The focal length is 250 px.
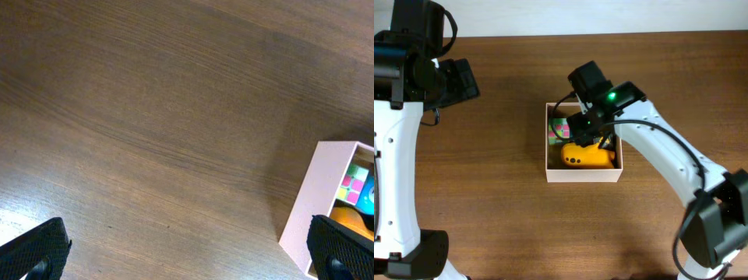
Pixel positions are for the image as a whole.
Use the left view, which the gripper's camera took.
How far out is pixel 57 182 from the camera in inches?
17.22

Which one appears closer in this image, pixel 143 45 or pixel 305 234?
pixel 305 234

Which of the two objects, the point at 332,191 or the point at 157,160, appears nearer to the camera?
the point at 332,191

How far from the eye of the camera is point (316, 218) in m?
0.09

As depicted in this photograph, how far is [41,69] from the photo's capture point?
0.44 meters

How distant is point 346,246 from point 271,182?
368 mm

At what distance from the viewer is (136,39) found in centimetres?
43.9

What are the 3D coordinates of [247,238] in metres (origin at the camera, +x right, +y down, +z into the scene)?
(0.104, 0.167, 0.424)

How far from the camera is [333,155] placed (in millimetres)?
360

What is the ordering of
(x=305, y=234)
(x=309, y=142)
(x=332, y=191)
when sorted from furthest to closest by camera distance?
(x=309, y=142)
(x=305, y=234)
(x=332, y=191)

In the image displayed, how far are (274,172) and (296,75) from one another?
0.560 ft

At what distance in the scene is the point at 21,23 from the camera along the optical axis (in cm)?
44.7

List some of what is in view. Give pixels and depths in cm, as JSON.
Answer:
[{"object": "table", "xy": [135, 117], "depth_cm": 43.6}]

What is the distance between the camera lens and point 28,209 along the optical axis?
438 millimetres

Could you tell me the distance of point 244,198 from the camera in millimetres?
426

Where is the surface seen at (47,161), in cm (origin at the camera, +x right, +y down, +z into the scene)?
(-24.2, 3.7, 43.9)

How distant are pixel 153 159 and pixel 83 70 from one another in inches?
7.82

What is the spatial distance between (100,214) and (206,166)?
19.8 centimetres
